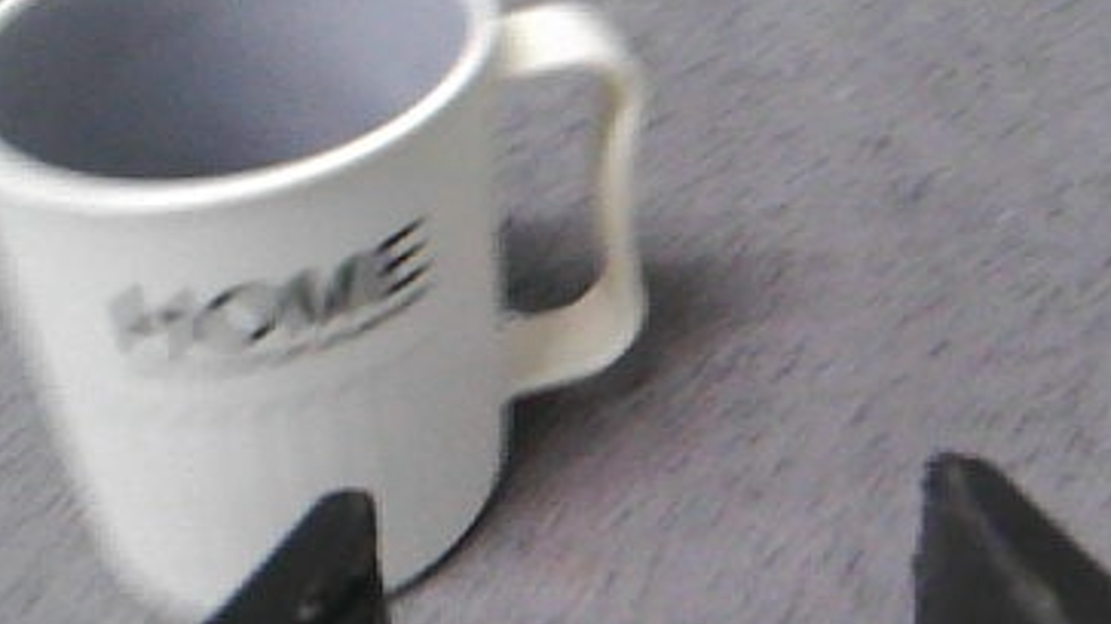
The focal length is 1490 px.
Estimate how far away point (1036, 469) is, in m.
0.277
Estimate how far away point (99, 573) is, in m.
0.263
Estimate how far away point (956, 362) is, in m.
0.300
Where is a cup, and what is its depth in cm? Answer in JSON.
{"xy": [215, 139], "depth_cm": 26.2}
